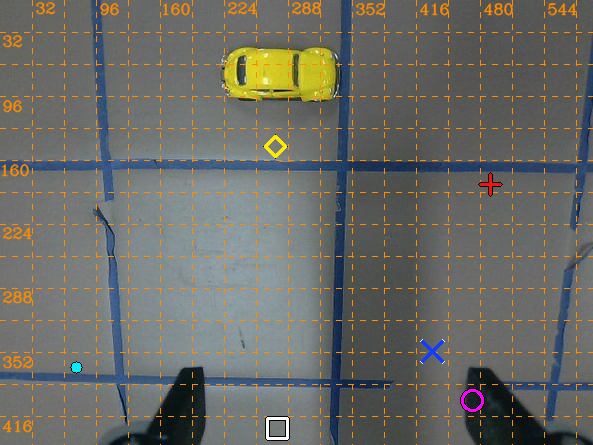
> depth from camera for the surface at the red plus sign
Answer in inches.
Approximately 17.3 inches
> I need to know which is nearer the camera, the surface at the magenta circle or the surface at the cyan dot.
The surface at the magenta circle
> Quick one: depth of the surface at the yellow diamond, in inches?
Approximately 17.2 inches
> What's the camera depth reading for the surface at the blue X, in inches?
Approximately 18.6 inches
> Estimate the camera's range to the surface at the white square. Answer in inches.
Approximately 19.4 inches
